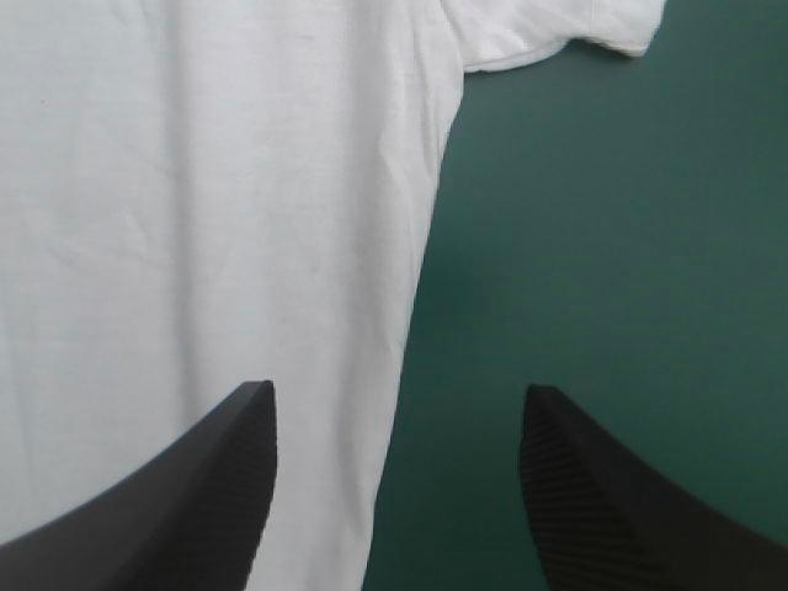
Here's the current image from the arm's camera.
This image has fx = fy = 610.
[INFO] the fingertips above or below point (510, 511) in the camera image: above
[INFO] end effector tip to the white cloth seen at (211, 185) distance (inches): 5
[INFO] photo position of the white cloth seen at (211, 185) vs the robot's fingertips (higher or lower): higher
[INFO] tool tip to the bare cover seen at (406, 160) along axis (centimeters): 11
